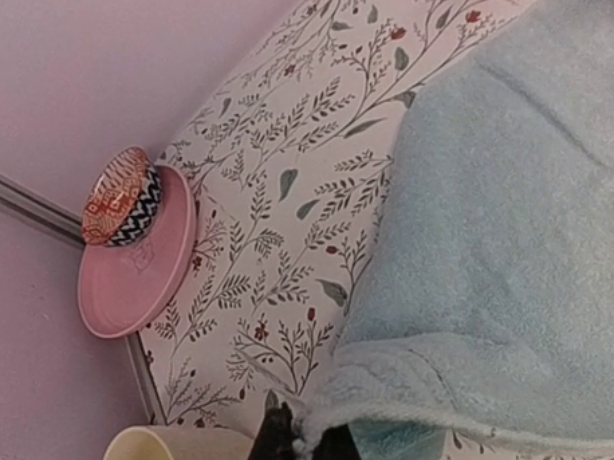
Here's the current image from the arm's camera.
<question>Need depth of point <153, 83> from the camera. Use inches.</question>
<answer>20.2 inches or so.</answer>
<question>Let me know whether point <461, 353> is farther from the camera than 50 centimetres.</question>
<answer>no</answer>
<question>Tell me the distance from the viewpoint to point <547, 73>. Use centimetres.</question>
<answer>About 28.7 centimetres.</answer>
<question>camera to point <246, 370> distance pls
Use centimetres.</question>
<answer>About 34.4 centimetres from the camera.</answer>
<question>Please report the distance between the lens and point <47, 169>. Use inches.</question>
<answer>20.3 inches, roughly.</answer>
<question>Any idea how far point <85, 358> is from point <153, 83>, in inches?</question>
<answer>About 12.9 inches, straight-line.</answer>
